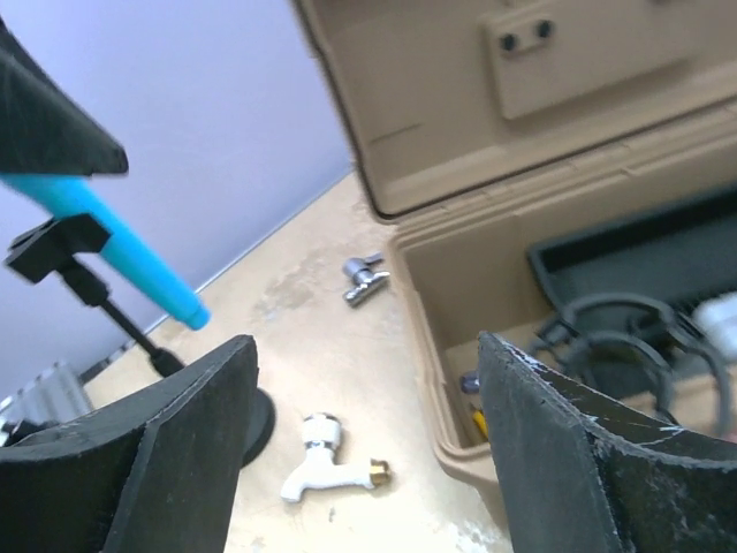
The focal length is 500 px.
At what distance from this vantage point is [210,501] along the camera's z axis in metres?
0.102

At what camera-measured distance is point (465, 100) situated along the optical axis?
0.438 metres

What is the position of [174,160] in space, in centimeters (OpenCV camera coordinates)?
(-29.5, -17.5, 75.8)

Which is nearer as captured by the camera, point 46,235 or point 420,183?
point 46,235

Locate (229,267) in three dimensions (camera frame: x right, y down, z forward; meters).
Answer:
(-0.231, -0.014, 0.831)

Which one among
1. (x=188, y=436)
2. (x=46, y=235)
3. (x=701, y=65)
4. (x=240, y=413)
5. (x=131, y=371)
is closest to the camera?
(x=188, y=436)

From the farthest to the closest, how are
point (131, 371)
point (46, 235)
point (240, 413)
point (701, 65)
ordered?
point (131, 371) → point (701, 65) → point (46, 235) → point (240, 413)

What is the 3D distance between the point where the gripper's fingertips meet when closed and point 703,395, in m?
0.228

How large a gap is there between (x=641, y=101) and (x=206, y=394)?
1.548 ft

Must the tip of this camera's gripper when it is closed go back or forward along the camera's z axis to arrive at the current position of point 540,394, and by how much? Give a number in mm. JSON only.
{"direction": "back", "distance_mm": 53}

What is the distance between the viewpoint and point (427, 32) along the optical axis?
39.9cm

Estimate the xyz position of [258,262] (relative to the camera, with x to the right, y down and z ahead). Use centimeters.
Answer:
(-17.5, -2.3, 79.3)

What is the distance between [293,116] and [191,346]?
419mm

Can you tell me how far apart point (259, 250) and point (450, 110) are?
0.461 m

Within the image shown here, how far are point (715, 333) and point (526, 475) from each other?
11.50 inches

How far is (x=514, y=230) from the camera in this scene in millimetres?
453

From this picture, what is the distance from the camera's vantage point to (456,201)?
451 millimetres

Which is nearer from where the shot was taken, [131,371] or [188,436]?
[188,436]

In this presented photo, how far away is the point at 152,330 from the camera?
31.50 inches

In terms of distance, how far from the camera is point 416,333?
0.369 meters

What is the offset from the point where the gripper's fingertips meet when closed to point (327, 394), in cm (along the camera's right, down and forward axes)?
(-4.5, 10.7, 42.4)

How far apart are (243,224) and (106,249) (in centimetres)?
49.4

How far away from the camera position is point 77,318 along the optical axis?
0.747 m

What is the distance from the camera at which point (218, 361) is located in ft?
0.374

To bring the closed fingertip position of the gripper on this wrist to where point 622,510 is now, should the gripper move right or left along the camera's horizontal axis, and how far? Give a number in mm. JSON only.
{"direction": "right", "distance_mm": 34}

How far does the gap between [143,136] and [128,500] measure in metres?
0.747
